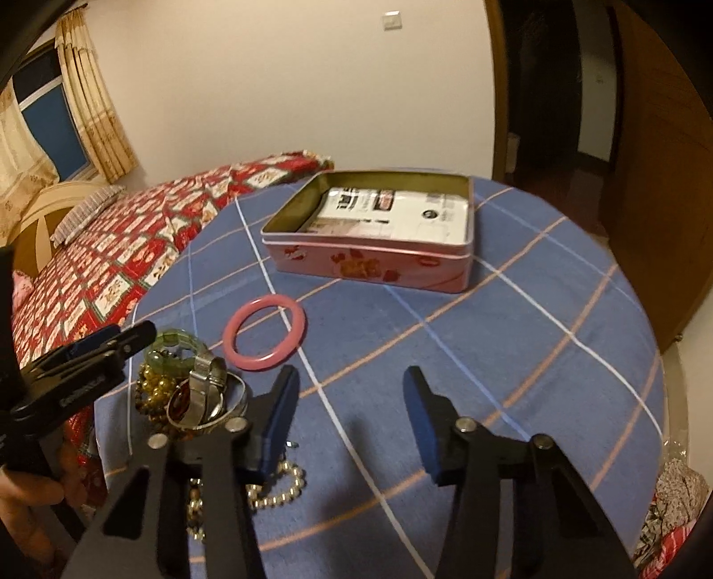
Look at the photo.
1. Next: depth of pixel (257, 388) minus depth of pixel (312, 439).
I'd say 3.2 centimeters.
2. How far into the scene is pixel (451, 270), counting from the camera?
It's 20.1 centimeters away.
3. Of pixel (494, 174) and pixel (415, 252), is the latter farther from the camera? Write 1 for yes and 0 for no.
0
